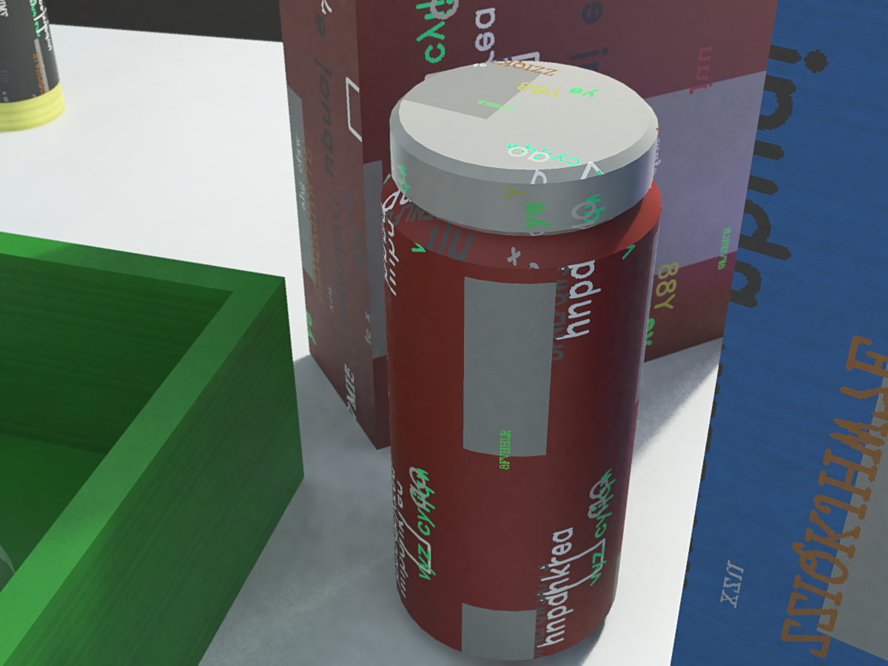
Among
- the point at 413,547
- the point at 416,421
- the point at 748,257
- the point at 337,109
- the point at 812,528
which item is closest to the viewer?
the point at 748,257

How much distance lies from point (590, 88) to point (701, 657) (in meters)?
0.130

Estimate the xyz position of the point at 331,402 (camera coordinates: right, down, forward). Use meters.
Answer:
(-0.038, 0.024, 0.409)

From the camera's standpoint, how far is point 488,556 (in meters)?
0.291

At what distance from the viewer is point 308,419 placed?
402 mm

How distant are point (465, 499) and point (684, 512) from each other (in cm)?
10.8

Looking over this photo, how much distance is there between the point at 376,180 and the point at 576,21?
0.071 metres

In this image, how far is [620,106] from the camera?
0.844ft

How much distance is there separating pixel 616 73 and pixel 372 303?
0.098 m

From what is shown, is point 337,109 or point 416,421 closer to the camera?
point 416,421

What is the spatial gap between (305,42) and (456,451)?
0.448 feet

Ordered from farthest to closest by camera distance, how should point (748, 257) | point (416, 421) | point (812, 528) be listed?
point (416, 421) > point (812, 528) > point (748, 257)

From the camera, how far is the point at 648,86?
35.9cm

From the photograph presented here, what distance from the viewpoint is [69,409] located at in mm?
376

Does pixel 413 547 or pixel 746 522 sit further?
pixel 413 547

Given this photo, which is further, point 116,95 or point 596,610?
point 116,95

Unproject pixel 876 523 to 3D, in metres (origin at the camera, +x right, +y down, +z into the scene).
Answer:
(0.081, 0.036, 0.226)

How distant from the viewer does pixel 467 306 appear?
0.823 ft

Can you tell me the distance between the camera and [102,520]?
25.8cm

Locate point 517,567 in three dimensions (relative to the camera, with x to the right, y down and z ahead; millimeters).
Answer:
(18, 57, 292)

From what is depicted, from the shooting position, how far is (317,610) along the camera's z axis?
335 mm

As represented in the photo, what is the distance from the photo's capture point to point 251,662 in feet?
1.049

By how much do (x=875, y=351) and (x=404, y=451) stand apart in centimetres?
12.1
